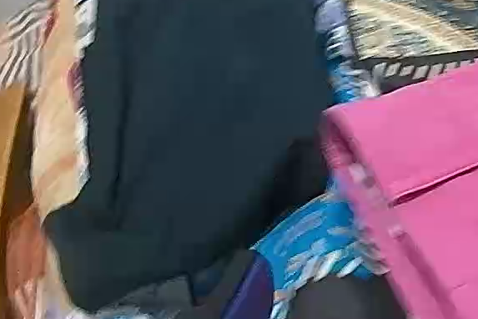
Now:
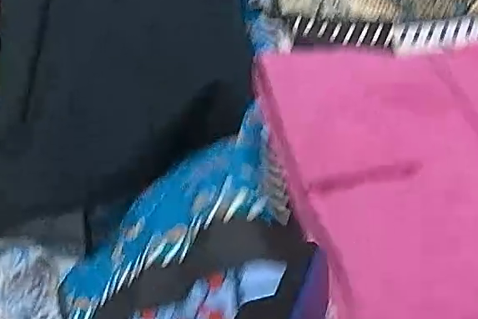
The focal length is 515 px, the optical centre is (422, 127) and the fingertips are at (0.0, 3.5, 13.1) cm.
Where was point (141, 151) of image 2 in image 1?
[234, 215]
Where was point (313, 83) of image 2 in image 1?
[394, 122]
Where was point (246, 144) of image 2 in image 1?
[336, 200]
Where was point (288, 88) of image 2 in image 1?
[368, 131]
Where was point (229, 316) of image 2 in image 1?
out of view
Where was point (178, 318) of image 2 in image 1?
out of view
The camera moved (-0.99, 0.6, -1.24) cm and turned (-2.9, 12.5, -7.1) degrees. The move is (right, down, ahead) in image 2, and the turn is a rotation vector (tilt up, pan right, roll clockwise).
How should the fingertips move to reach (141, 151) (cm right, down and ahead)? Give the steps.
In image 1: (234, 215)
Lens distortion: too large to triangulate
Depth ≈ 28.3 cm
Right of the camera ≈ -17.3 cm
Down from the camera ≈ 1.5 cm
From the fingertips = (right, down, depth) - fingertips = (-17.3, 1.5, 28.3) - (0.0, 3.5, 13.1) = (-17.3, -2.0, 15.2) cm
Between the fingers? no
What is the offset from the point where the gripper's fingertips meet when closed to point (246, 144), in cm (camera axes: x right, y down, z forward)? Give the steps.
In image 1: (336, 200)
Lens distortion: too large to triangulate
Depth ≈ 25.1 cm
Right of the camera ≈ -8.9 cm
Down from the camera ≈ 0.8 cm
From the fingertips = (right, down, depth) - fingertips = (-8.9, 0.8, 25.1) - (0.0, 3.5, 13.1) = (-8.9, -2.7, 12.0) cm
Between the fingers? no
